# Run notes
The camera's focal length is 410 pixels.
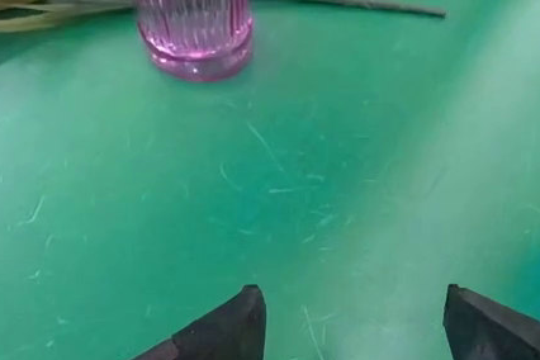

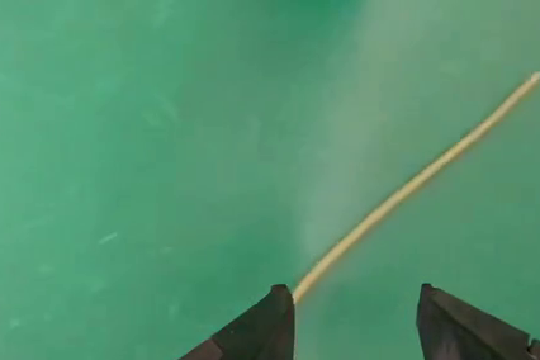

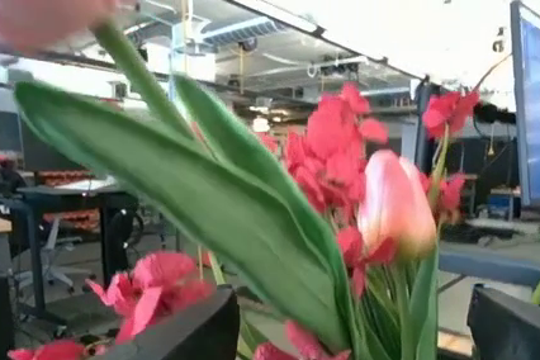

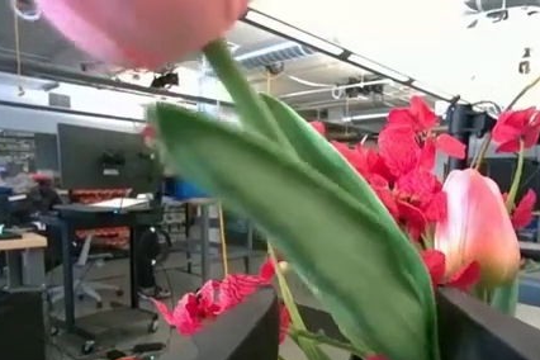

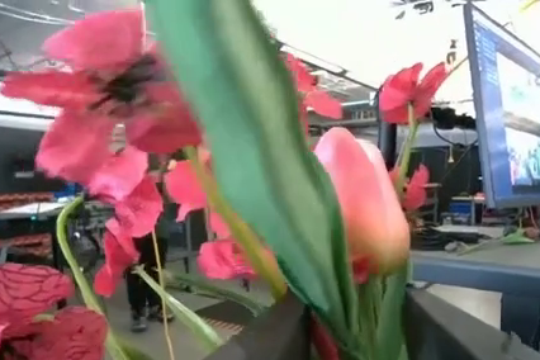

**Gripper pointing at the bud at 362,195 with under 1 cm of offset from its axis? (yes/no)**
No

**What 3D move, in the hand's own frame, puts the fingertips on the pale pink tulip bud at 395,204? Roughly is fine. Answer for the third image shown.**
2 cm right / 1 cm up / 5 cm forward

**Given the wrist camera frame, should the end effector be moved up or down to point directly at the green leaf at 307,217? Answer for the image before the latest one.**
Up

